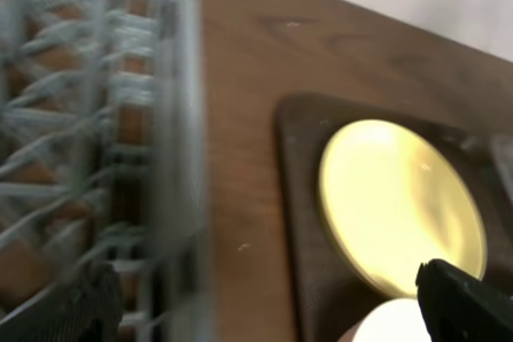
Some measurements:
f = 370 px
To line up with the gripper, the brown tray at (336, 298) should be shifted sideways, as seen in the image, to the left.
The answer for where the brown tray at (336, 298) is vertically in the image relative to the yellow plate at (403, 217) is down.
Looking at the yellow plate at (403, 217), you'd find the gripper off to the left in this shot.
